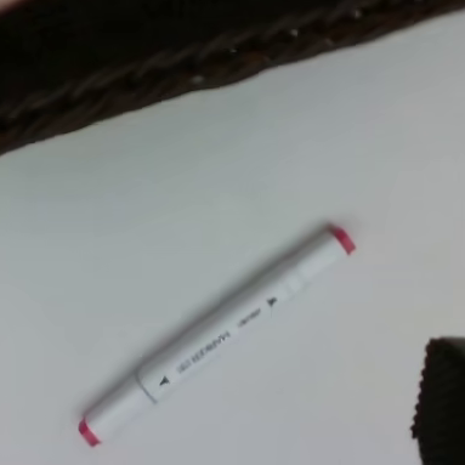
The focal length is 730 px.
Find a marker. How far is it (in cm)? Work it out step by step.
Location: (245, 310)
Edges: (81, 434), (348, 236)
Size in the image = √((348 - 81)² + (434 - 236)²) = 332 px
Real size ≈ 14.5 cm
Depth = focal length × real size / size in the image = 730 × 14.5 / 332 = 31.9 cm
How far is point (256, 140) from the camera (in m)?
0.31
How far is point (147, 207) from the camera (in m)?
0.31
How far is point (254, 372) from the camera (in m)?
0.33
